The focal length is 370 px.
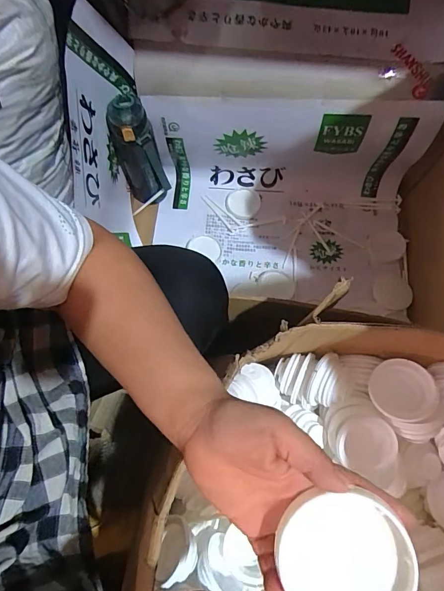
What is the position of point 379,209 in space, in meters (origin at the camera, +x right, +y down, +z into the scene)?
(0.352, -0.195, 0.838)

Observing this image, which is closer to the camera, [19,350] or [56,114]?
[19,350]

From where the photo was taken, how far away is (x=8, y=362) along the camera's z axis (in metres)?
0.399

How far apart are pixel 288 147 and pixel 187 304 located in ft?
1.511

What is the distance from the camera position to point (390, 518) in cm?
23.0

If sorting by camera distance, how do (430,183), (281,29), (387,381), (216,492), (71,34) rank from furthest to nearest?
(430,183), (281,29), (71,34), (387,381), (216,492)

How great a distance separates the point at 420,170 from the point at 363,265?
0.720ft

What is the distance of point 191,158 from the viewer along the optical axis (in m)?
0.792

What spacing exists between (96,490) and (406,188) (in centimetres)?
87.2

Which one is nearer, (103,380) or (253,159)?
(103,380)

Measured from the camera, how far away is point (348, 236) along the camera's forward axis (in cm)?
82.1

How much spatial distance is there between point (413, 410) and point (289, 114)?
519 mm

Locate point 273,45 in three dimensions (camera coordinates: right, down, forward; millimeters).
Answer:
(84, -410, 606)

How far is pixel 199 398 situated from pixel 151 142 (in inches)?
22.12

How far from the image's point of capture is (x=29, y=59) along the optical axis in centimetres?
47.1

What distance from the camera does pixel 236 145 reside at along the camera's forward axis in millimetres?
734

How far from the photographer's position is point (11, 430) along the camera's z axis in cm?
39.9

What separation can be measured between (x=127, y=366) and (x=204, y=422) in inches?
3.22

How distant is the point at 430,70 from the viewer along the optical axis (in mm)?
618

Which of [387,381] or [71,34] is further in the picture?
[71,34]

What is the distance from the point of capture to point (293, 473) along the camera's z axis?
9.49 inches

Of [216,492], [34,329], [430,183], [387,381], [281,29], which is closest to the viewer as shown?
[216,492]

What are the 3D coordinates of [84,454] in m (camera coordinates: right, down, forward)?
(-0.167, 0.193, 0.451)
